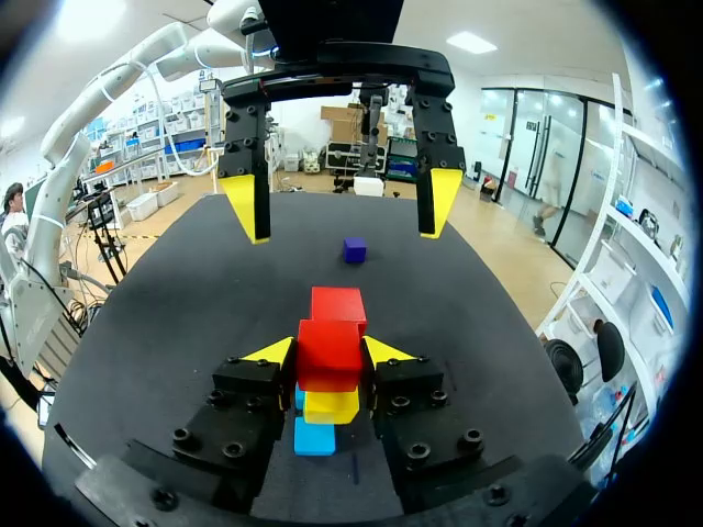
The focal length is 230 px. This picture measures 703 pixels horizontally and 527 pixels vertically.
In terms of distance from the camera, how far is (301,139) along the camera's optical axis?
3791 millimetres

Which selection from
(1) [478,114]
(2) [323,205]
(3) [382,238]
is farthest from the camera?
(1) [478,114]

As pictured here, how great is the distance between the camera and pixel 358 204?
1.901 feet

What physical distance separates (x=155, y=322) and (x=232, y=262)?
6.27 inches

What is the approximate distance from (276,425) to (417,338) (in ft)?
0.75

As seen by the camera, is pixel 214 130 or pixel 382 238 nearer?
pixel 382 238

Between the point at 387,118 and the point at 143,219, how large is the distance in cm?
415.2

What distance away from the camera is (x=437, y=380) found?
0.07 metres

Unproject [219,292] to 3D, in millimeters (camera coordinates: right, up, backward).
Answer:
(-163, -50, -290)

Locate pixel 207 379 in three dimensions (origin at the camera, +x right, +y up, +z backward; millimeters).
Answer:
(-131, -124, -184)

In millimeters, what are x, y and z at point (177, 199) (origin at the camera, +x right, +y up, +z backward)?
(-2225, 803, -2624)

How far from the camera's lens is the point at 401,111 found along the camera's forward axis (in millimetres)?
3520

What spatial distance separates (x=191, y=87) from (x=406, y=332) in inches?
200.23

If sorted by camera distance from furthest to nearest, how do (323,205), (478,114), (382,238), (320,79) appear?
(478,114), (323,205), (382,238), (320,79)

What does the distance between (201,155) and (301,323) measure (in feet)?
15.28

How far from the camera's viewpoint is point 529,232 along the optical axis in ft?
8.36

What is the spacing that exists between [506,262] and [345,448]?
2.36 metres

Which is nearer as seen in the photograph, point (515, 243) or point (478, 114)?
point (515, 243)

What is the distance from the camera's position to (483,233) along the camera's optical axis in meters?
2.30

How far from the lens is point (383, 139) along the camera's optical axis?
3.31m

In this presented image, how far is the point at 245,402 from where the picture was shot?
62mm

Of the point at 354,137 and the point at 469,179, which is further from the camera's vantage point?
the point at 469,179

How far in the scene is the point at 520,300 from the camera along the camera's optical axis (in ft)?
4.57
